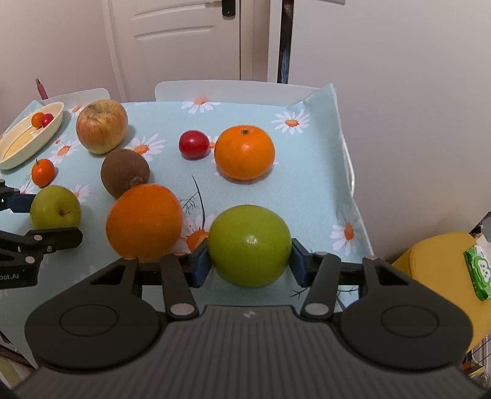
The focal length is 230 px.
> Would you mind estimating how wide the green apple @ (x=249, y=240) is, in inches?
1.8 inches
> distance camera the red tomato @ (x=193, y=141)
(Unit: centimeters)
23.2 centimeters
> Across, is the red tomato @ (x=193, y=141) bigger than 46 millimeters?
No
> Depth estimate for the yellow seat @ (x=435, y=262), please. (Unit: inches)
18.3 inches
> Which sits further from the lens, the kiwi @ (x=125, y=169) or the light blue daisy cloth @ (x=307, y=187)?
The light blue daisy cloth
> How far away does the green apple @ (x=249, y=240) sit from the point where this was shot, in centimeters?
11.1 centimeters
